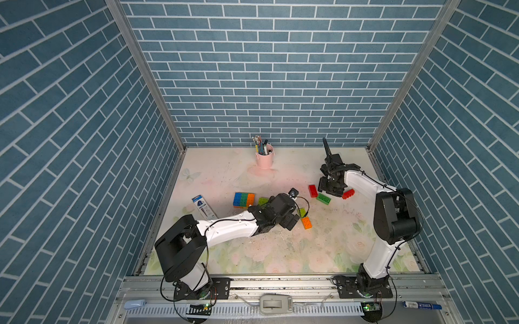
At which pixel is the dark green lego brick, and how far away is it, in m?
(244, 196), 0.969 m
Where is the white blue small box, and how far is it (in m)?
(204, 208), 0.953 m
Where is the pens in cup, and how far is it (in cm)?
(260, 147), 103.6 cm
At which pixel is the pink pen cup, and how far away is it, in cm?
(265, 161), 107.7 cm
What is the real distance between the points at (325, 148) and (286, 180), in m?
0.327
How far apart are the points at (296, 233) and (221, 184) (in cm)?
46.2
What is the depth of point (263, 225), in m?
0.601
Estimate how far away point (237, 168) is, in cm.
112.8
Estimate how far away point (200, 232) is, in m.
0.459
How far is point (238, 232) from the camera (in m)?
0.539
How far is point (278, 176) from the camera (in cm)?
110.8
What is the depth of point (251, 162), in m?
1.161
